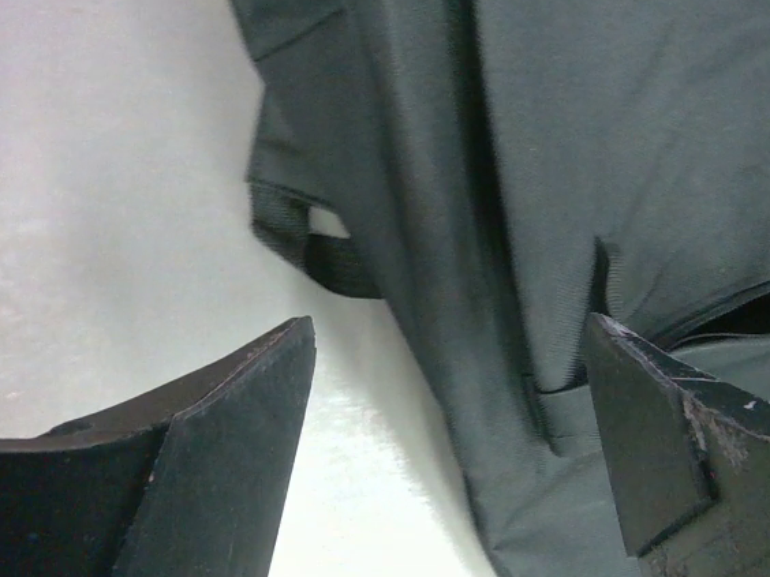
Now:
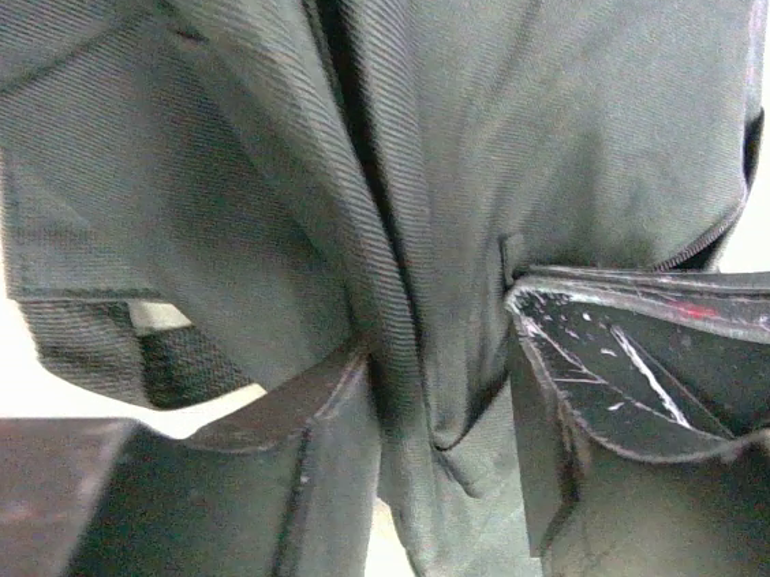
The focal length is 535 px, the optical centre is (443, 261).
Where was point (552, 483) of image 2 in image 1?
on the gripper
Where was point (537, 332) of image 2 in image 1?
moved
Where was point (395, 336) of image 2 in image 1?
moved
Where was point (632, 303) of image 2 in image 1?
moved
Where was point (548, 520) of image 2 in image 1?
on the gripper
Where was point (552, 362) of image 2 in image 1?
on the gripper
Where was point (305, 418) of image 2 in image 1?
on the gripper
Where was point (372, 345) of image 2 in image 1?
on the gripper
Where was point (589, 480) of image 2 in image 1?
on the gripper
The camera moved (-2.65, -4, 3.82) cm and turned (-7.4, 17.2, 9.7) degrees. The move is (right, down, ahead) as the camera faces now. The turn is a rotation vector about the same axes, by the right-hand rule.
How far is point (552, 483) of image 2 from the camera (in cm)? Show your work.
Same point in image 1: it moves with the camera, so can't triangulate
Estimated depth ≈ 8.2 cm
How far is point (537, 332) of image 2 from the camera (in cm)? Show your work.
Same point in image 1: it moved, so can't triangulate
Estimated depth ≈ 12.9 cm
